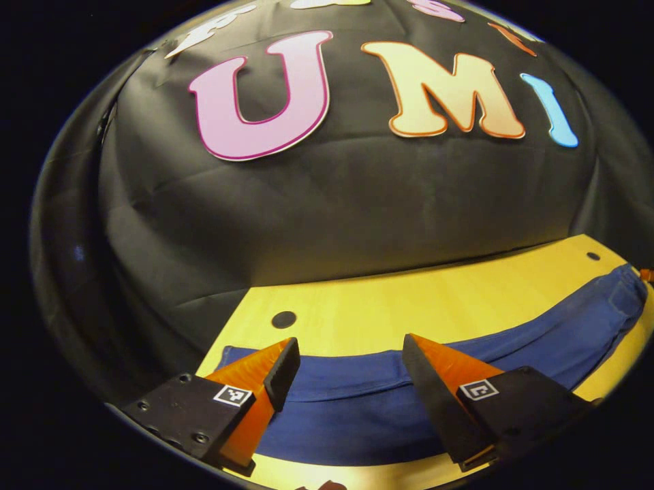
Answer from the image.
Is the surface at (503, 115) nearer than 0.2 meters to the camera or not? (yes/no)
no

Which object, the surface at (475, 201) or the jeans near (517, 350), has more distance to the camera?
the surface at (475, 201)

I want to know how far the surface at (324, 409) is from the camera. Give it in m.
approximately 0.206 meters

